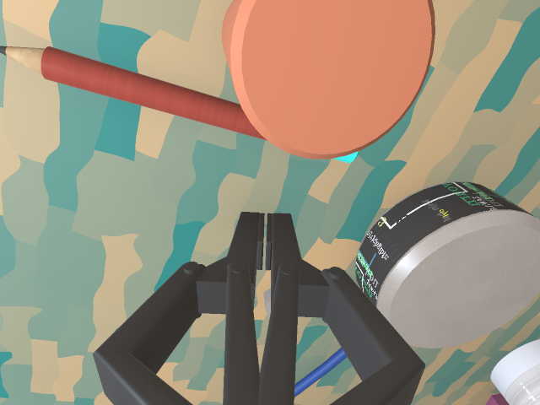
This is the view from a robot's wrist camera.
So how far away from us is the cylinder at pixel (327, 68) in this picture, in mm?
45 millimeters
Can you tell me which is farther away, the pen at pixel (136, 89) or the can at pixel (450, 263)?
the can
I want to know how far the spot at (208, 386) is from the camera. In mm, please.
208 millimeters
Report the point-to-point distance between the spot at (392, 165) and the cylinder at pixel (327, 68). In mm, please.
109 millimeters
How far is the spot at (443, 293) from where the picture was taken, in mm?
139 millimeters
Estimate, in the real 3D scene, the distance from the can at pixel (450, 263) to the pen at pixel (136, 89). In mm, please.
138 millimeters
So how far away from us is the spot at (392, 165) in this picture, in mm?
143 millimeters
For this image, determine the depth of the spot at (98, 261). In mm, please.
145 millimeters
